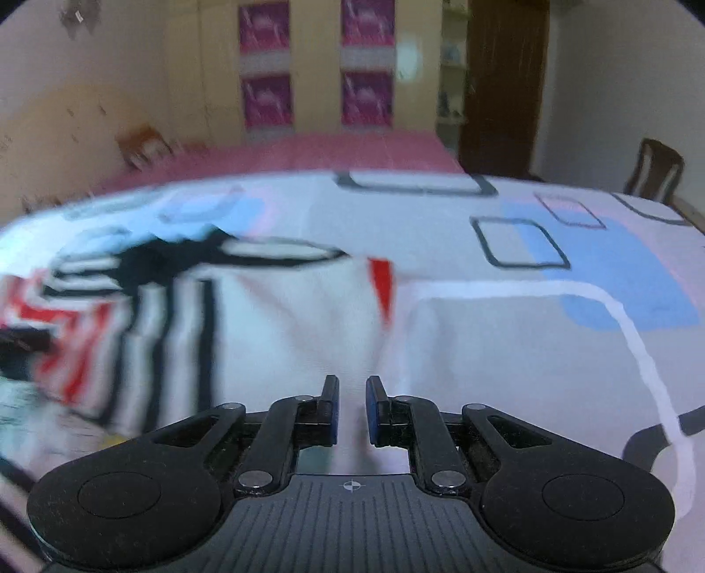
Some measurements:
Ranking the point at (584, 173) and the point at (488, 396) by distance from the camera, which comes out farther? The point at (584, 173).
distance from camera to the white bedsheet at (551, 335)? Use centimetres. About 22.5 centimeters.
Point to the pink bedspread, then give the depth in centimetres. (353, 150), 148.2 centimeters
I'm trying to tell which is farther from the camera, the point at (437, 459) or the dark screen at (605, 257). No dark screen in view, so I can't say.
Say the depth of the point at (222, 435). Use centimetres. About 7.1 centimeters.
